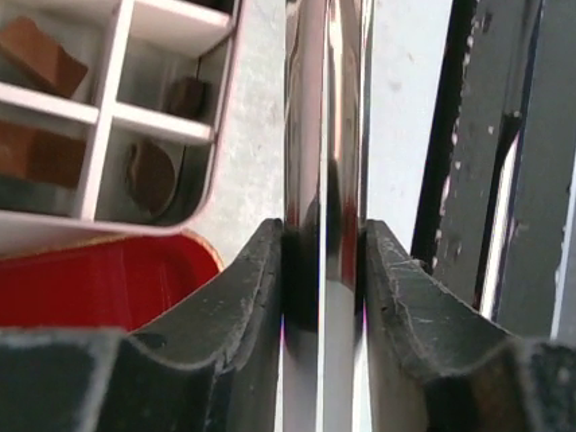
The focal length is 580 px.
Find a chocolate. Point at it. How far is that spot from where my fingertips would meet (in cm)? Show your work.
Where the fingertips would meet: at (325, 231), depth ~ 14.9 cm
Chocolate: at (37, 54), depth ~ 23.0 cm
Forward = object depth - fingertip depth = 23.0 - 14.9 = 8.1 cm
Right of the fingertips ~ -11.7 cm
Down from the fingertips ~ -6.1 cm
Distance = sqrt(forward**2 + right**2 + down**2) = sqrt(8.1**2 + (-11.7)**2 + (-6.1)**2) = 15.5 cm
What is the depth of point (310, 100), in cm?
12.2
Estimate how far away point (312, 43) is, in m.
0.120
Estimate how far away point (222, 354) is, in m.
0.067
